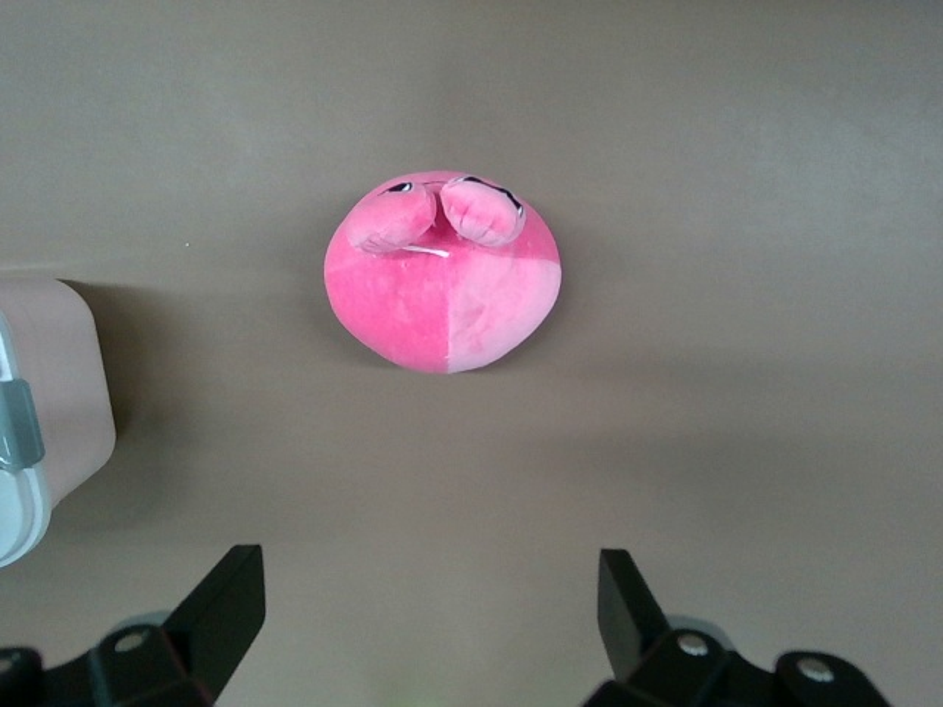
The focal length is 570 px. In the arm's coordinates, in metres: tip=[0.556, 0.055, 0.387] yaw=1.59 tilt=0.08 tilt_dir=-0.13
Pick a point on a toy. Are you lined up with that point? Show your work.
Toy: at (447, 280)
Going straight down, the gripper lands at: (461, 365)
Gap right in the image ≈ -0.008 m
Gap up in the image ≈ 0.065 m
Image right, in the arm's axes = (cos(yaw), sin(yaw)) = (cos(1.59), sin(1.59)) = (-0.019, 1.000)
Image up, in the arm's axes = (-sin(yaw), cos(yaw)) = (-1.000, -0.019)
Move = gap right × image right + gap up × image up = -0.008 × (-0.019, 1.000) + 0.065 × (-1.000, -0.019) = (-0.065, -0.009) m
New position = tip + move = (0.556, 0.055) + (-0.065, -0.009) = (0.491, 0.046) m
Distance to move = √((-0.065)² + (-0.009)²) = 0.066 m
Lined up (within 0.02 m)? 0.066 ≥ 0.02, so no
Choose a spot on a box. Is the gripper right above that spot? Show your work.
Box: at (52, 383)
Going straight down, the gripper lands at: (461, 365)
Gap right in the image ≈ -0.307 m
Gap up in the image ≈ -0.007 m
Image right, in the arm's axes = (cos(yaw), sin(yaw)) = (cos(1.59), sin(1.59)) = (-0.019, 1.000)
Image up, in the arm's axes = (-sin(yaw), cos(yaw)) = (-1.000, -0.019)
Move = gap right × image right + gap up × image up = -0.307 × (-0.019, 1.000) + (-0.007) × (-1.000, -0.019) = (0.013, -0.307) m
New position = tip + move = (0.556, 0.055) + (0.013, -0.307) = (0.569, -0.252) m
Distance to move = √(0.013² + (-0.307)²) = 0.307 m
Lined up (within 0.02 m)? 0.307 ≥ 0.02, so no
